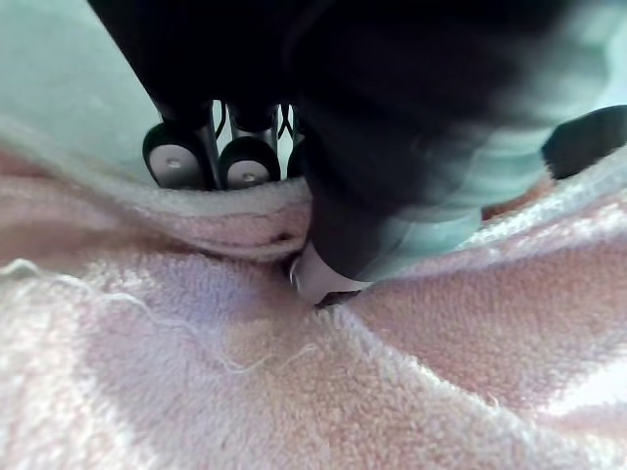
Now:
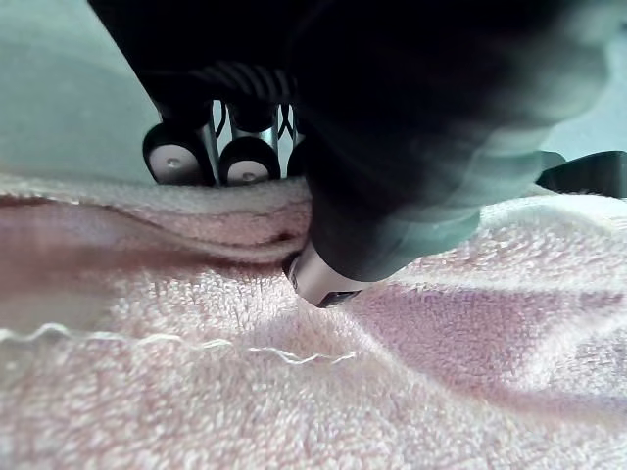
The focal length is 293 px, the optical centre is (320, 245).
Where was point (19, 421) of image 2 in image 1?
out of view
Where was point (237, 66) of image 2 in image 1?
on the gripper
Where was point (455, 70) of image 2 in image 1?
on the gripper
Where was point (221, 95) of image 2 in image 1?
on the gripper
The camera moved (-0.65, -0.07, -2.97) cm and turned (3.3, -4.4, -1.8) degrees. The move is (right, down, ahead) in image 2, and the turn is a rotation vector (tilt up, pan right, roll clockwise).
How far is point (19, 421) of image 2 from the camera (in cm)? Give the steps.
Same point in image 1: out of view, so can't triangulate
Depth ≈ 9.5 cm
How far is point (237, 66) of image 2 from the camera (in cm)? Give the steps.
Same point in image 1: it moves with the camera, so can't triangulate
Depth ≈ 6.7 cm
